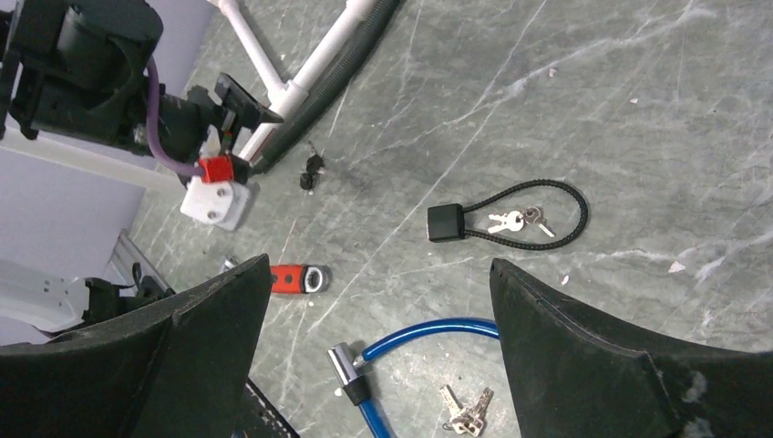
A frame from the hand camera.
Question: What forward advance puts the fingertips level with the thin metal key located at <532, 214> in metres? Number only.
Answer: 0.140

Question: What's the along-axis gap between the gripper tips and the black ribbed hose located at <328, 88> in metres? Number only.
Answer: 0.380

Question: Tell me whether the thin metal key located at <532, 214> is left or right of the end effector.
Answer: right

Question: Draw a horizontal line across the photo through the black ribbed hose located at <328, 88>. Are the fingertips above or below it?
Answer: Below.

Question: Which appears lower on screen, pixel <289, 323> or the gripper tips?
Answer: Pixel <289, 323>.

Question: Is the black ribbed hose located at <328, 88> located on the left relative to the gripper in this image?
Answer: Yes.

